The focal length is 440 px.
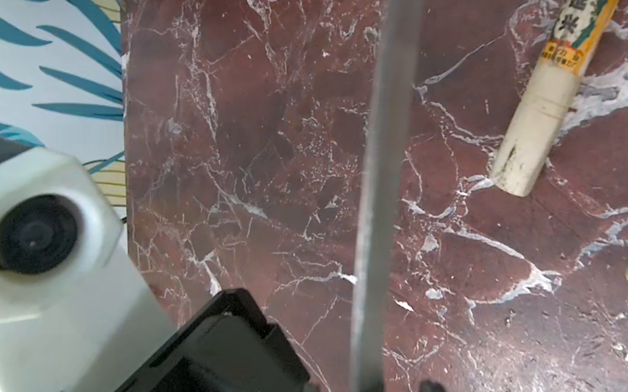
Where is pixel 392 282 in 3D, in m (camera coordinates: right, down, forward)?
(0.059, 0.058, 0.326)

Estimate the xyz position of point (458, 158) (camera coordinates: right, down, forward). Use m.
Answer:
(0.093, -0.023, 0.275)

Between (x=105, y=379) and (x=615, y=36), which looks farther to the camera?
(x=615, y=36)

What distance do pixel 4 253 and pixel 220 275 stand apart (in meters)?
0.387

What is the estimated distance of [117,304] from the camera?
143mm

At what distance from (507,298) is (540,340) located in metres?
0.028

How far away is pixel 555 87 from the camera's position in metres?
0.207

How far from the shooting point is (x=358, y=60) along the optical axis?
326 mm

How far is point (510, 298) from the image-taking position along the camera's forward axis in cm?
26.1

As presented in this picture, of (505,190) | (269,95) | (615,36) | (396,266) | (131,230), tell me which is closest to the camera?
(615,36)

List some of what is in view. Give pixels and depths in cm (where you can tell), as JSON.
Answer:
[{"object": "labelled sickle", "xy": [572, 39], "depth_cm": 19.8}, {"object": "marble worktop", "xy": [295, 106], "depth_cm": 38.3}, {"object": "small sickle", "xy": [382, 106]}]

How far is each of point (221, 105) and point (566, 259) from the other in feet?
1.138

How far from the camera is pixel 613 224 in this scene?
0.705 feet

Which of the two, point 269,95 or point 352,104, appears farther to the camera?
point 269,95

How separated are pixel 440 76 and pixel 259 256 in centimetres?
24.5

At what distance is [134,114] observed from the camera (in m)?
0.613

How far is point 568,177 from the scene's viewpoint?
0.228 m

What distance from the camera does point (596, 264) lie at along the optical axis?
22.4 centimetres
